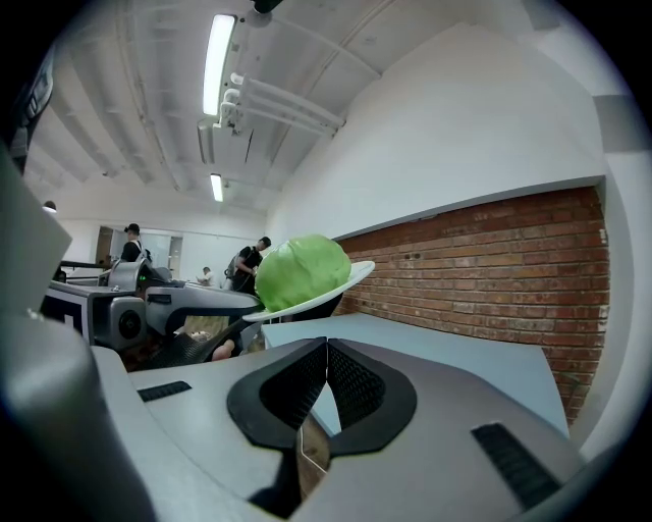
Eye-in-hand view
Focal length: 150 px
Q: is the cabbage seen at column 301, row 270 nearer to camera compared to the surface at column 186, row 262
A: yes
